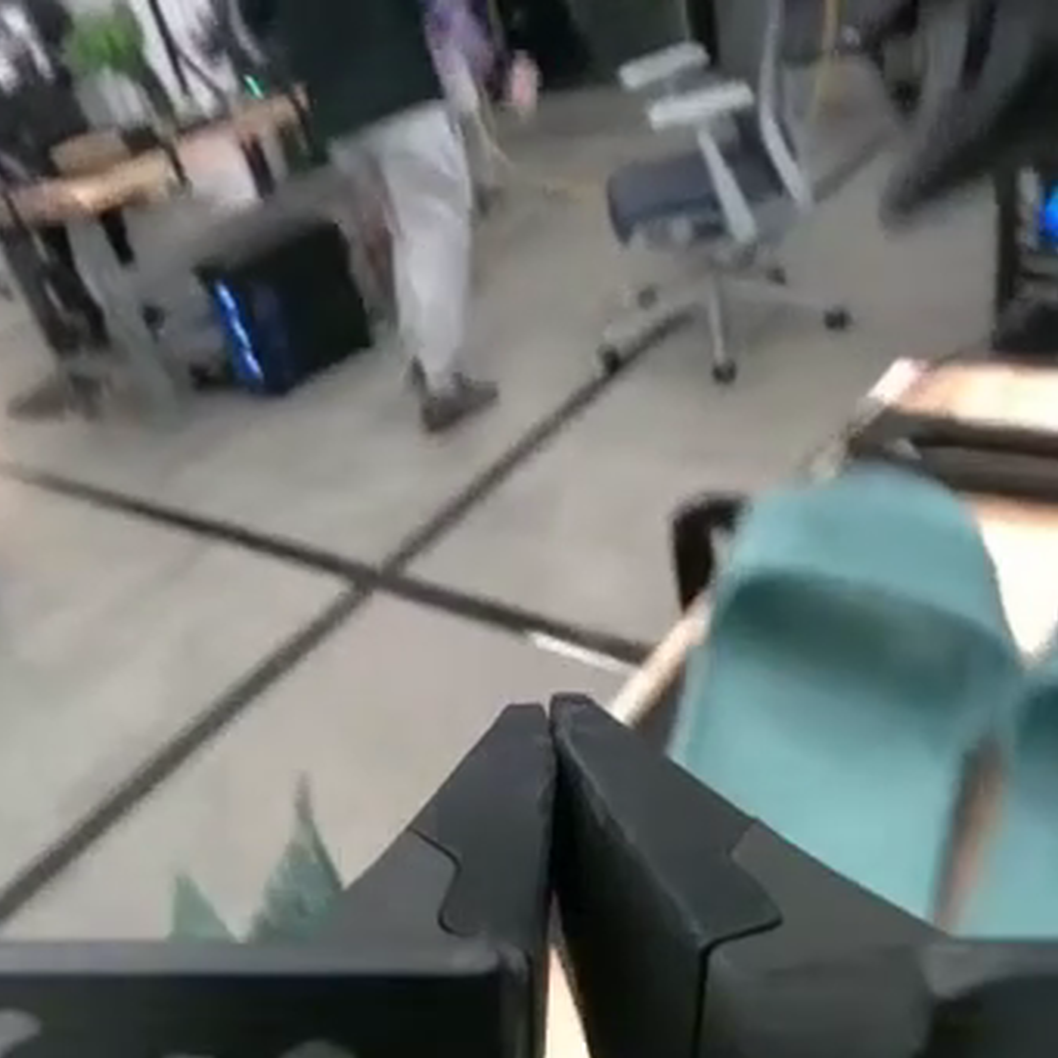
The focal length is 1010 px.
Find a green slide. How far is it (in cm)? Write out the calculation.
Position in the image: (854, 671)
Endpoints: (711, 615), (994, 725)
Size in the image = √((994 - 711)² + (725 - 615)²) = 304 px
Actual size ≈ 10.1 cm
Distance from the camera = focal length · actual size / size in the image = 1010 · 10.1 / 304 = 33.6 cm
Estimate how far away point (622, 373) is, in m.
3.032
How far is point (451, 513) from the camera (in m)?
2.620
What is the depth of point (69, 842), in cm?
195.0
